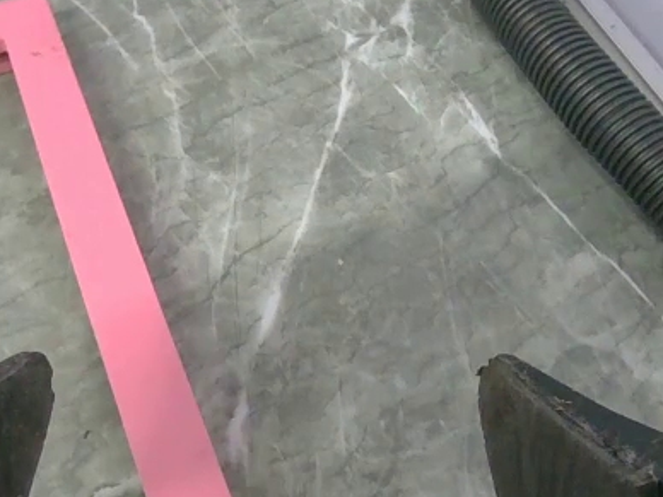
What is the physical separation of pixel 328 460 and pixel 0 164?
0.156m

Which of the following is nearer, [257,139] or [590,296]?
[590,296]

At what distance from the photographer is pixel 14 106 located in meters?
0.273

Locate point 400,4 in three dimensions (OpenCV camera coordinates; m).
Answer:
(0.028, -0.101, 0.313)

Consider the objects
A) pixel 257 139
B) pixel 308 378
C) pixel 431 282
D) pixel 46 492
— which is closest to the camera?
pixel 46 492

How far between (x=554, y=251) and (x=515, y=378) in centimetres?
13.4

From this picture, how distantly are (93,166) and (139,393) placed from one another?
8.0 cm

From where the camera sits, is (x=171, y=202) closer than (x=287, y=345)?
No

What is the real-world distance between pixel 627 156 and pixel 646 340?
0.199 feet

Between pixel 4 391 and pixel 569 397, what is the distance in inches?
3.65

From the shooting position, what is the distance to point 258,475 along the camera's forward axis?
20.7cm

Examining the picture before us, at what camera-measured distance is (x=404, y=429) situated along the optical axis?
21.7 centimetres

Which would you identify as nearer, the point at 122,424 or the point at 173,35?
the point at 122,424

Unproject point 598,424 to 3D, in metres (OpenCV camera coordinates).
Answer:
(0.037, 0.024, 0.103)

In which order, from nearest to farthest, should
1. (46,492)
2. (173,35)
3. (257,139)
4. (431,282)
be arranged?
(46,492) → (431,282) → (257,139) → (173,35)

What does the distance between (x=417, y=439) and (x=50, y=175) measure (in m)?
0.142

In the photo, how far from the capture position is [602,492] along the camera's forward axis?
9.2 cm

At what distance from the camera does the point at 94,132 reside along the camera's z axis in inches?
9.64

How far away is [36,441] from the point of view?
0.454 feet

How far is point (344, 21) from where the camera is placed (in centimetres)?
30.5

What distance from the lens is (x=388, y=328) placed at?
234mm

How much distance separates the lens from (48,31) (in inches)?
10.52

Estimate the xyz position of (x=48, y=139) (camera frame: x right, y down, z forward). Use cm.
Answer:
(-9.4, -3.6, 24.3)
